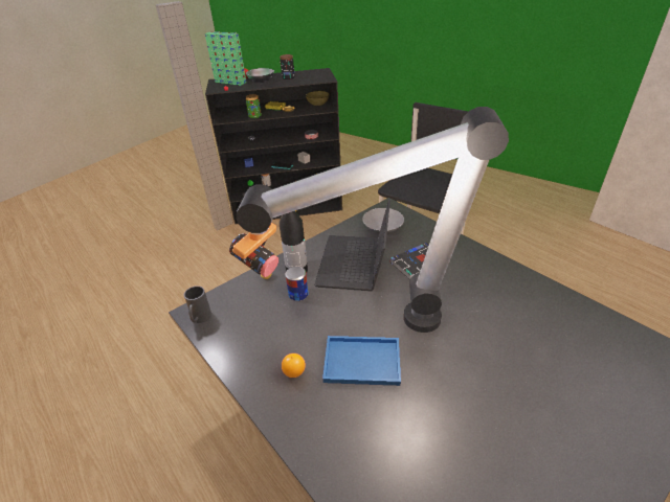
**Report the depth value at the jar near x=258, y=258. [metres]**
1.32 meters.

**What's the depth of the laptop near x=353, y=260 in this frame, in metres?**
Depth: 1.73 meters.

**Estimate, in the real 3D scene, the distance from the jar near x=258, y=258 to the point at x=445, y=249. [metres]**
Around 0.56 meters.

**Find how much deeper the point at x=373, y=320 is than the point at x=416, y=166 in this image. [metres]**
I'd say 0.41 meters.

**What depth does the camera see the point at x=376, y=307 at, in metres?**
Looks like 1.53 meters.

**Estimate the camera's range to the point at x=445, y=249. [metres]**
1.24 meters.

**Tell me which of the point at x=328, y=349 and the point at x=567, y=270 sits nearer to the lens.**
That would be the point at x=328, y=349.

